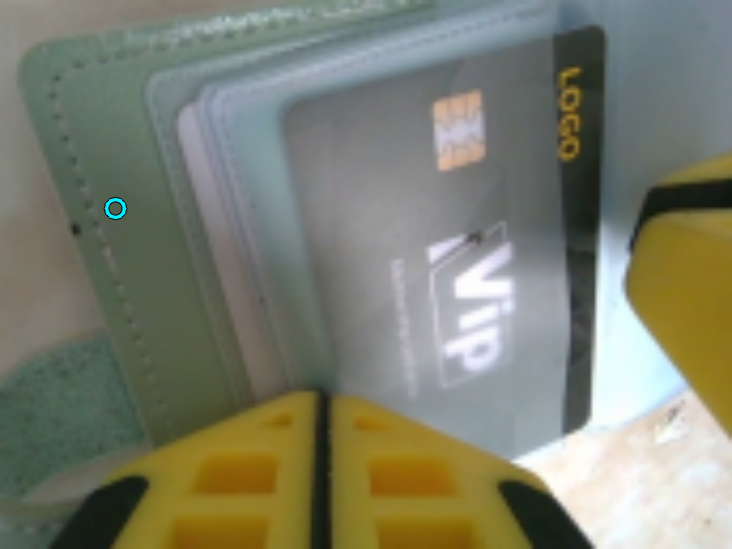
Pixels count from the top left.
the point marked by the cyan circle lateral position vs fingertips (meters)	0.028 to the left
